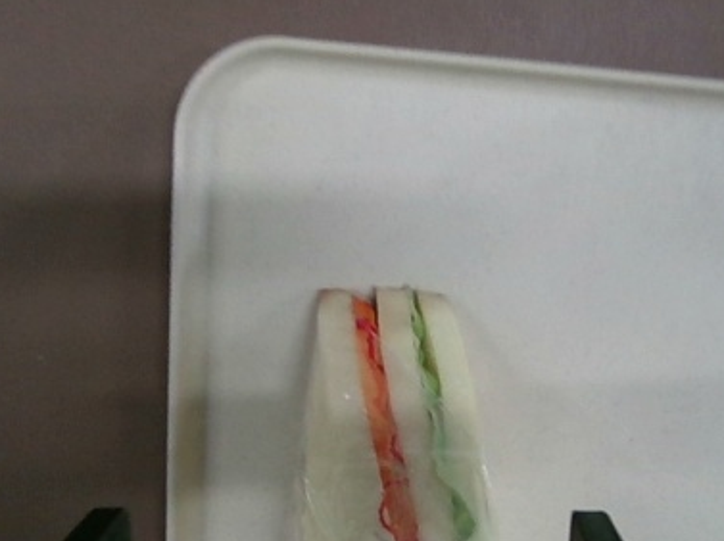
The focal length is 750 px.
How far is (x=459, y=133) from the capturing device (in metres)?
0.26

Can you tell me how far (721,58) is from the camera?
25.7 centimetres

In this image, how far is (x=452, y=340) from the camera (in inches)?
10.42

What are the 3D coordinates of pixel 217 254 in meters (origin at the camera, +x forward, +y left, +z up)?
(0.268, 0.050, 0.006)

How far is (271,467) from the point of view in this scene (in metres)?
0.28

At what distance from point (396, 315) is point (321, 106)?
0.08m

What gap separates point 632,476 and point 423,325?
0.11 meters

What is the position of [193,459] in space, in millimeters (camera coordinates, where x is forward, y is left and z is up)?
(281, 63, -71)

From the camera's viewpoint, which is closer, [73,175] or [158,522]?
[73,175]

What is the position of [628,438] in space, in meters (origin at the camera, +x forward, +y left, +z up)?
(0.282, -0.104, -0.065)

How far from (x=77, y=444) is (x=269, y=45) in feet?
0.53

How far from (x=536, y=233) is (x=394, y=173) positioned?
2.20 inches

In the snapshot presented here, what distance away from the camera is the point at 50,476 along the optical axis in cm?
28.5

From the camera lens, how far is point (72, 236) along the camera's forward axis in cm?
26.9

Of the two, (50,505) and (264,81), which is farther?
(50,505)

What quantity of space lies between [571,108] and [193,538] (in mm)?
213

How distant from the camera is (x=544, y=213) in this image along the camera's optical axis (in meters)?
0.27

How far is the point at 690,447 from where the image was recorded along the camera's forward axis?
0.928 ft

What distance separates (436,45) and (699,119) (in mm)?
98

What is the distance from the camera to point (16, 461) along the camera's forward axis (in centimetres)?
28.4

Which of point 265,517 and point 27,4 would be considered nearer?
point 27,4
